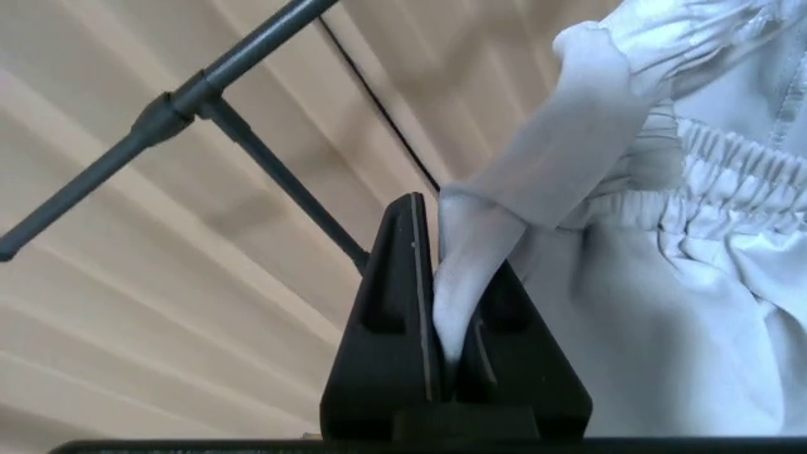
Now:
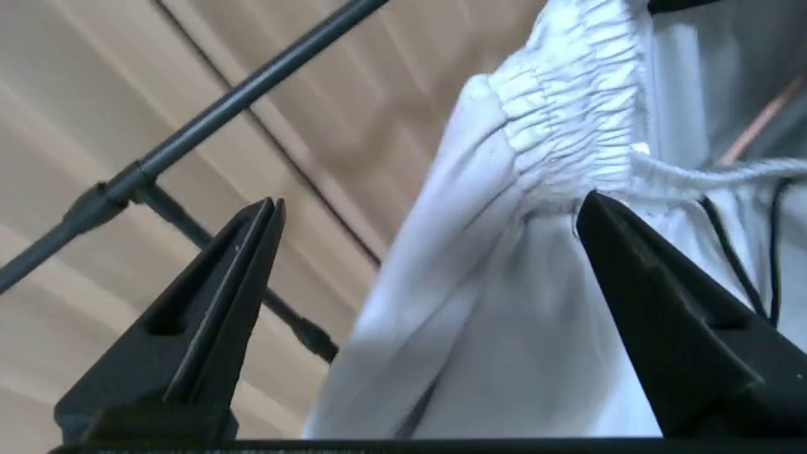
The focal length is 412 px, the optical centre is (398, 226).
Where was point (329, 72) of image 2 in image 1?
out of view
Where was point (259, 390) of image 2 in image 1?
[315, 310]
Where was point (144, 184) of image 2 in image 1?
[209, 97]
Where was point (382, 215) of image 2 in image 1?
[454, 147]
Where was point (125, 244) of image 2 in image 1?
[194, 157]
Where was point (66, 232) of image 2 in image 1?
[136, 143]
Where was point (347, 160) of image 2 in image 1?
[422, 84]
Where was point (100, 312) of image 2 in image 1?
[171, 221]
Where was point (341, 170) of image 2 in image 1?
[414, 95]
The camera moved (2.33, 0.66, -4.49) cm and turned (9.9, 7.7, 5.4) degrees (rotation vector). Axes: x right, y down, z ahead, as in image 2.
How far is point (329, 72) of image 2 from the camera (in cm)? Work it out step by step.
In image 1: out of view, so can't triangulate
Depth ≈ 66.5 cm
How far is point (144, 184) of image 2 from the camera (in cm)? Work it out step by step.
In image 1: (209, 97)
Lens distortion: small
Corrected for the turn = (209, 97) rotated by (-9.9, -7.7, -5.4) degrees = (137, 187)
Parallax in x = 137 - 144 = -7 px, too small to triangulate
Depth ≈ 39.1 cm
